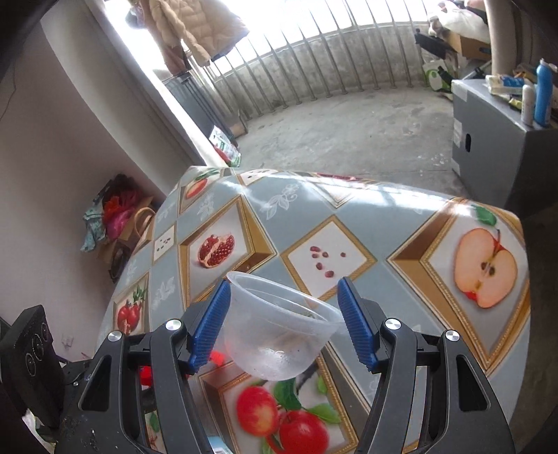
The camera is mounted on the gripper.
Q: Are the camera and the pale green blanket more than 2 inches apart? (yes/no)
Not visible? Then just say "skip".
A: skip
Q: Find the cup and give the pixel. Not visible? Then just say "skip".
A: <279, 325>
